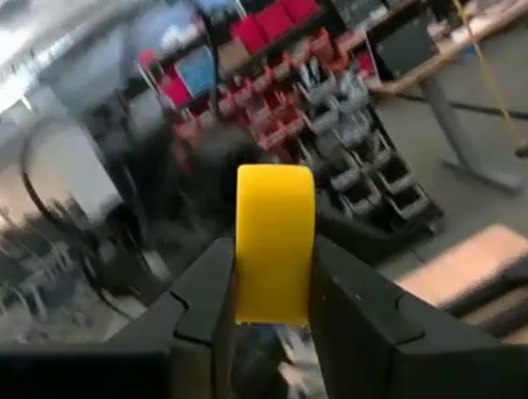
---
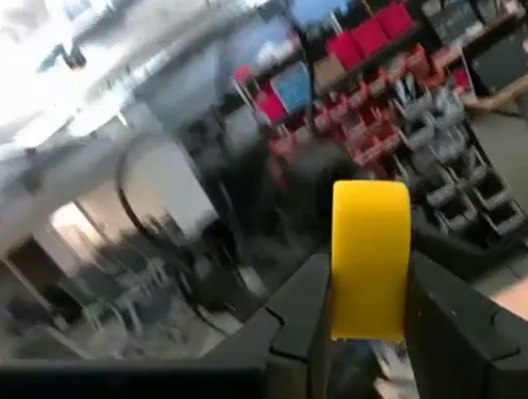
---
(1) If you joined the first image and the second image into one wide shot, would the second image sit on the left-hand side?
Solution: yes
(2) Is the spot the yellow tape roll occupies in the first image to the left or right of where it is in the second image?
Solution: left
